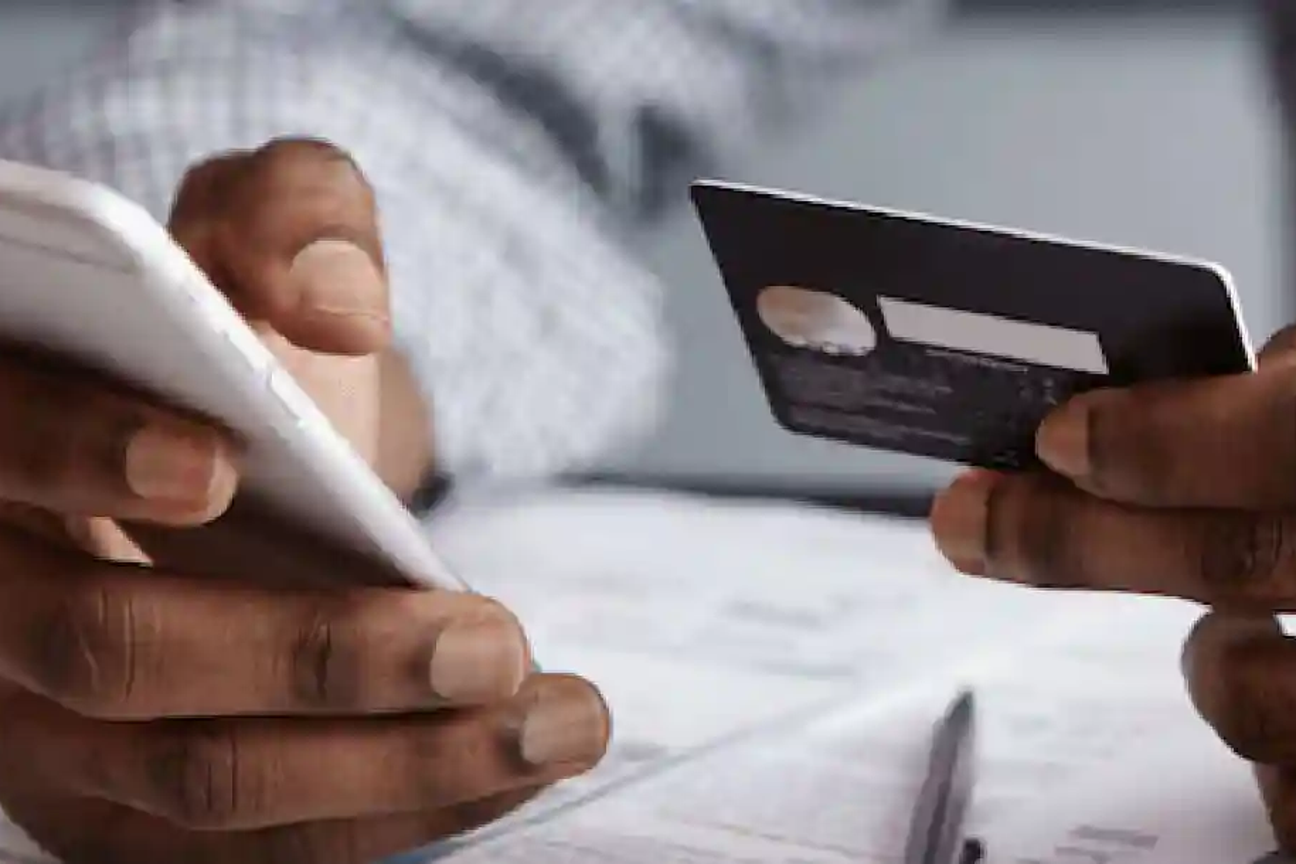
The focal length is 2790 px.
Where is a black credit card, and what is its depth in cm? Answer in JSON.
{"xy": [951, 323], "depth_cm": 43.3}
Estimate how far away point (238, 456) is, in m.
0.425
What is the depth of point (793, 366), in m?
0.469
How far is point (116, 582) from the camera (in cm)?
45.3
